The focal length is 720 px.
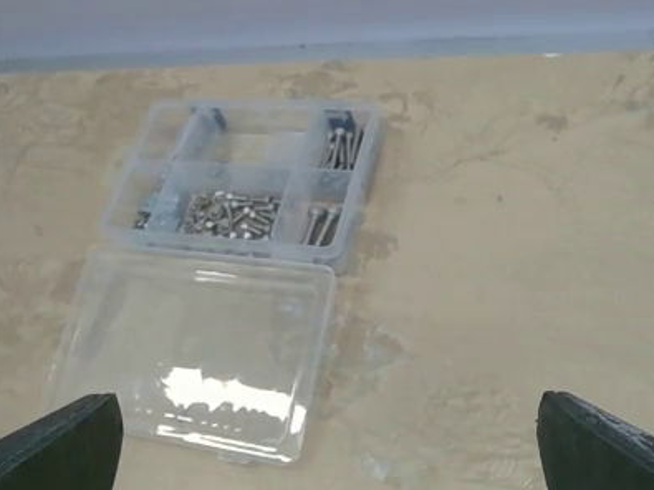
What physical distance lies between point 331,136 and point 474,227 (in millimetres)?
142

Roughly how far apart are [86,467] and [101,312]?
45.3 centimetres

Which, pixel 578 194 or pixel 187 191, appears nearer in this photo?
pixel 578 194

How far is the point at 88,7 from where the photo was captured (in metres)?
0.70

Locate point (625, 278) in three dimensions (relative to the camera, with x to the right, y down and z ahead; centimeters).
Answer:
(19.2, 2.2, 45.9)

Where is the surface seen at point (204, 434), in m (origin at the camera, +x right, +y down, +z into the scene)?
(-0.083, 0.128, 0.480)

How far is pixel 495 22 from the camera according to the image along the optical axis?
0.60m

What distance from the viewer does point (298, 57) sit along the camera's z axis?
0.65 m

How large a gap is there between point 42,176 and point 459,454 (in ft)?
1.48

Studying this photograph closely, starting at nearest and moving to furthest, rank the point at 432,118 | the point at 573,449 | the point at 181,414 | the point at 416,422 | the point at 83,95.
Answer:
the point at 573,449 < the point at 416,422 < the point at 181,414 < the point at 432,118 < the point at 83,95

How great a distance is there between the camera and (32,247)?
61.5cm

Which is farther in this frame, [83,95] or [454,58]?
[83,95]

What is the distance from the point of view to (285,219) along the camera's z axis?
545 mm

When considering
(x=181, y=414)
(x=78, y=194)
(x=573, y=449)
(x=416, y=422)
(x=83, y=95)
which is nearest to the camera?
(x=573, y=449)

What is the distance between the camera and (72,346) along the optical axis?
0.55m

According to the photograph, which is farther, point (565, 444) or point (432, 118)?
point (432, 118)

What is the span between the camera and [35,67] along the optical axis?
0.75 m

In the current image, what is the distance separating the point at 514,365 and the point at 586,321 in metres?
0.05

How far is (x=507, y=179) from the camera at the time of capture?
52.4cm

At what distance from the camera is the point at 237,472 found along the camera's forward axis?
0.46m

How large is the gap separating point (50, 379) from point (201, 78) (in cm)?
30.2

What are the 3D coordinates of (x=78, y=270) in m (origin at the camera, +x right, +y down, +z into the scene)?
(-0.202, 0.021, 0.587)

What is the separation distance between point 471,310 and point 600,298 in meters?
0.08
